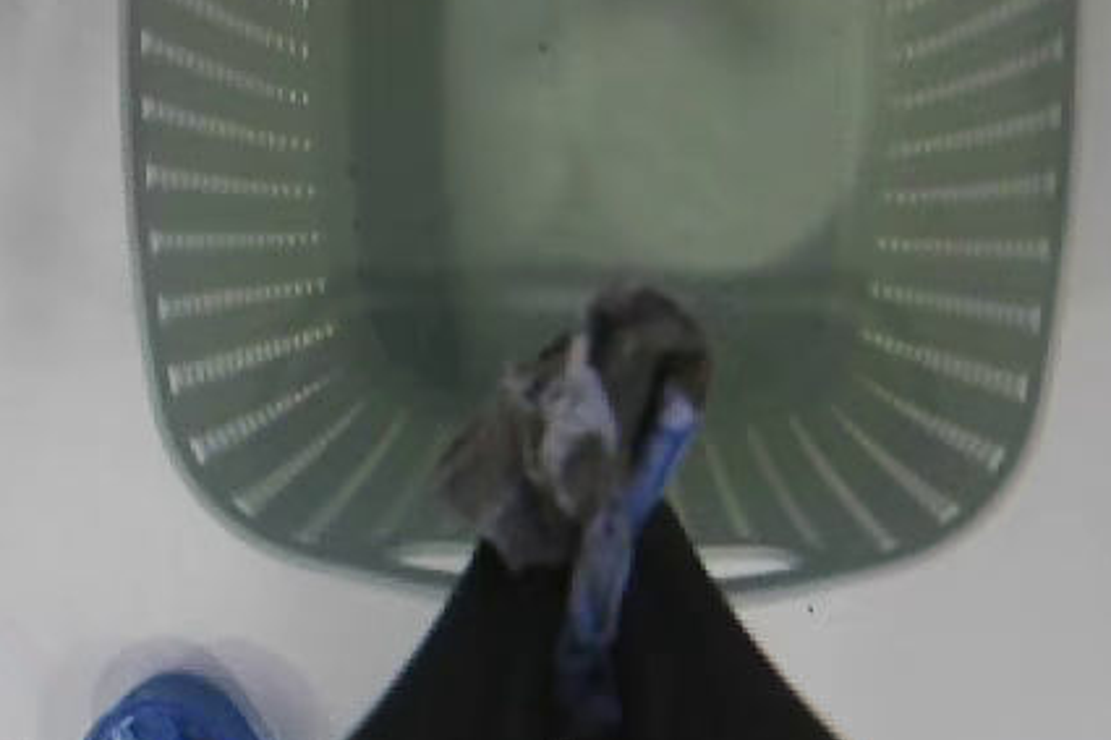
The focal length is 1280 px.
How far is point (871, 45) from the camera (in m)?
0.295
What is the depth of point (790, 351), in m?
0.297
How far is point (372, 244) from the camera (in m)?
0.299
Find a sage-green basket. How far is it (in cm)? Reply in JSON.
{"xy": [241, 215], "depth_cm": 25.7}
